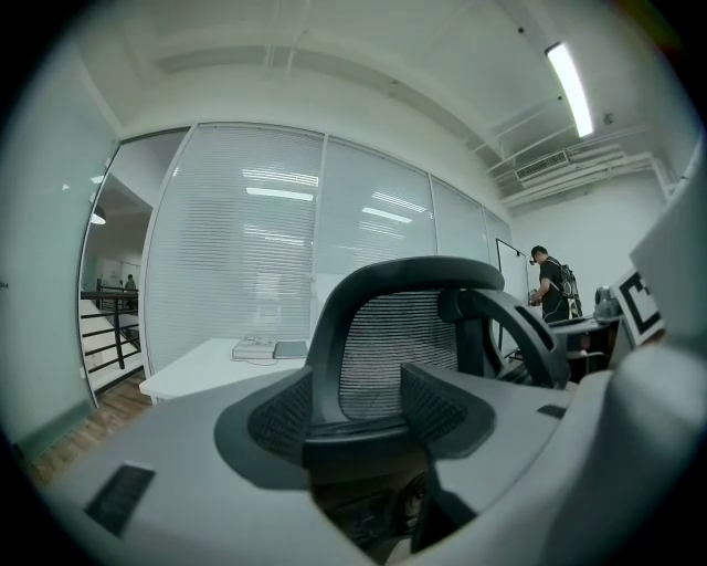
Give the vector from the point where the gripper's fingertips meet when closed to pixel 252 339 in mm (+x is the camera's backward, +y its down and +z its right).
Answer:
(-620, 231, -512)

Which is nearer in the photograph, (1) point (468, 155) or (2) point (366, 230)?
(2) point (366, 230)

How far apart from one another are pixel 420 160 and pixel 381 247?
114.9 cm

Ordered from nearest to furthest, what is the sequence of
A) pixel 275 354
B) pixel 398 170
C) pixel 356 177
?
pixel 275 354, pixel 356 177, pixel 398 170

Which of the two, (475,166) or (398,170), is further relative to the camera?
(475,166)

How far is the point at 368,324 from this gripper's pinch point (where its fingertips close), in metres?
0.028

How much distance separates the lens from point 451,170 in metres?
1.639

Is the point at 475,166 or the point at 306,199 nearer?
the point at 306,199

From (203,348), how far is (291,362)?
0.445 metres

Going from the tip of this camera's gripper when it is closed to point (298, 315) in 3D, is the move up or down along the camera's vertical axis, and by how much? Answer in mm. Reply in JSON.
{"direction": "down", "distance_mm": 142}

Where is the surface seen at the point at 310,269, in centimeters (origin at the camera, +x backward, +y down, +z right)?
(-99.9, -8.4, -26.3)

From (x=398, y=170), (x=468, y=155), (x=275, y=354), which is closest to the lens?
(x=275, y=354)

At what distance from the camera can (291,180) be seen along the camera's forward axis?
97.6 centimetres

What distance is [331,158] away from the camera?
1.092 m

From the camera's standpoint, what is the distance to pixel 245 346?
61.7cm

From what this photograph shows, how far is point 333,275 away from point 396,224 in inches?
25.83

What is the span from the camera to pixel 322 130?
3.456 feet

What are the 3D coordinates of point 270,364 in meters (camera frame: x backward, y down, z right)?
(-0.562, 0.312, -0.321)

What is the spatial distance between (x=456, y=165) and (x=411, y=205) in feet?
4.162

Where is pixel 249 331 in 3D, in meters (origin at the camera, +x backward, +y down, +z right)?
(-0.843, 0.276, -0.599)

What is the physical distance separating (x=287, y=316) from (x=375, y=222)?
88.1 cm

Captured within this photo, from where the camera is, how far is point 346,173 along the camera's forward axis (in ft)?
3.700

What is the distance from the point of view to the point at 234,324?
81.5cm

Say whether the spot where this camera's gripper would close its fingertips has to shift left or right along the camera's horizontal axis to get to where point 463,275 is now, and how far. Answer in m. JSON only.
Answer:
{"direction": "right", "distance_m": 0.075}

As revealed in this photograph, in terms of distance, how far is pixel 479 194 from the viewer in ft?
6.093

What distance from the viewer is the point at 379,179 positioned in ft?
4.044

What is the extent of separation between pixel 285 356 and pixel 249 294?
0.445m
